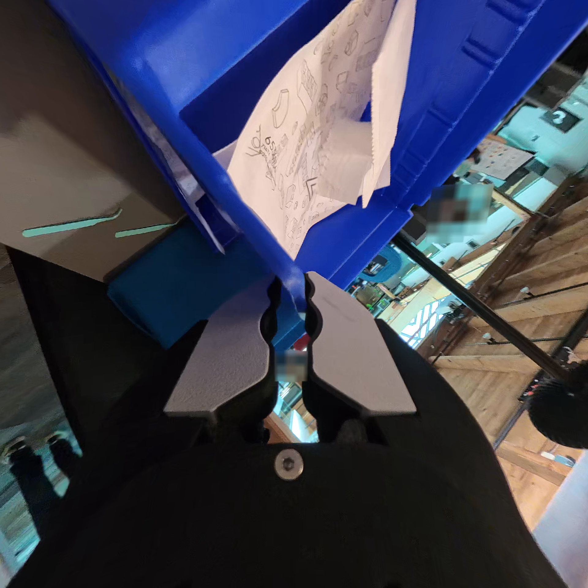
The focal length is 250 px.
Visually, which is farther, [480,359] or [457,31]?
[480,359]

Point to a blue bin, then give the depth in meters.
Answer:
(445, 95), 0.206 meters

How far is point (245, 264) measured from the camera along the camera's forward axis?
0.372 meters

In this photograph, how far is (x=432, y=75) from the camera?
0.654 ft

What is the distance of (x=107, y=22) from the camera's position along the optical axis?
72 mm

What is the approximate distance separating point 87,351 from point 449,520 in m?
0.390

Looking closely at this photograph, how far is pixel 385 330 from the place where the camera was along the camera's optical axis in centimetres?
8.9

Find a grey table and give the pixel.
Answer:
(63, 152)

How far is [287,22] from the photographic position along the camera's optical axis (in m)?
0.162

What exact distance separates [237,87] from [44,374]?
84.29 inches

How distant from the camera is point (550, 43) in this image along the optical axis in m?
0.152

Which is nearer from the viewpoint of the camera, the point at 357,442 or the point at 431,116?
the point at 357,442

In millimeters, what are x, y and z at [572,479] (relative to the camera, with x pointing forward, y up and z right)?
(1169, -880, 1318)

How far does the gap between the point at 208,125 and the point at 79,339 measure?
301 millimetres

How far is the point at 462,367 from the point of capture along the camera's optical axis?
15.597ft

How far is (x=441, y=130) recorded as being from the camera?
0.228 m

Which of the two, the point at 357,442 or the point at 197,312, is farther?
the point at 197,312

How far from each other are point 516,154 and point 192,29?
8.871ft

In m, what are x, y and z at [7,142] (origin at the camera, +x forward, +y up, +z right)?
(0.206, 0.127, -0.239)
